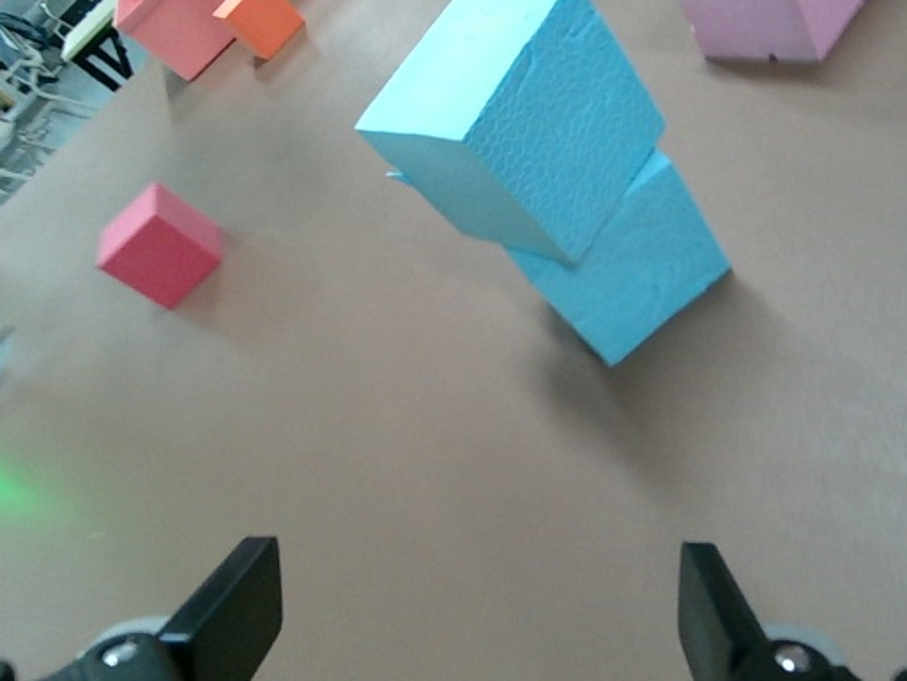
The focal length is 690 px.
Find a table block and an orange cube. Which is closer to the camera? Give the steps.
Table block: at (160, 246), depth ~ 51.3 cm
Orange cube: at (262, 16), depth ~ 75.5 cm
Compare the depths: 51.3 < 75.5
Answer: table block
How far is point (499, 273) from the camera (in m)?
0.344
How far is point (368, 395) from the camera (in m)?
0.348
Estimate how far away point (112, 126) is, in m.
1.044
